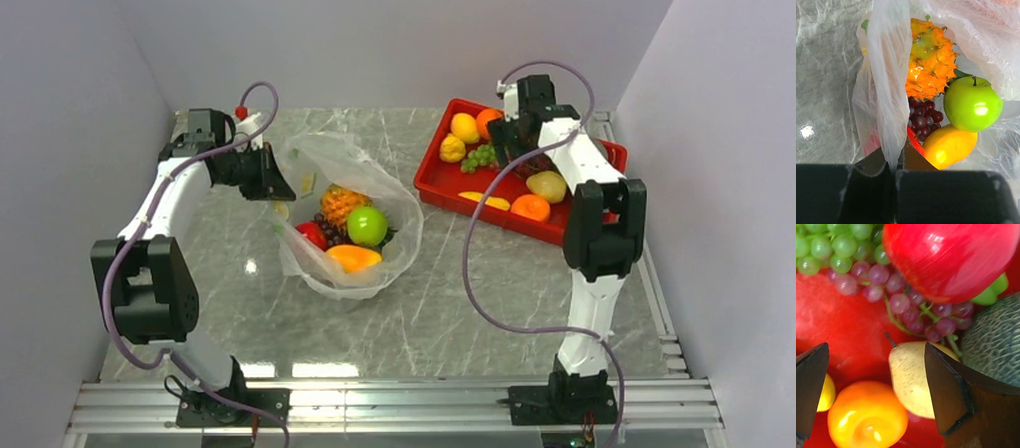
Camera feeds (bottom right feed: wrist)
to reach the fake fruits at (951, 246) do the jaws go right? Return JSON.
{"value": true}
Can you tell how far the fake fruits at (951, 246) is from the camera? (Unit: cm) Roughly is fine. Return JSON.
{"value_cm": 10}
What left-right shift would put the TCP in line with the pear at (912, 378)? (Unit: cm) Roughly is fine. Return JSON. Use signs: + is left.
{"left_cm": -3}
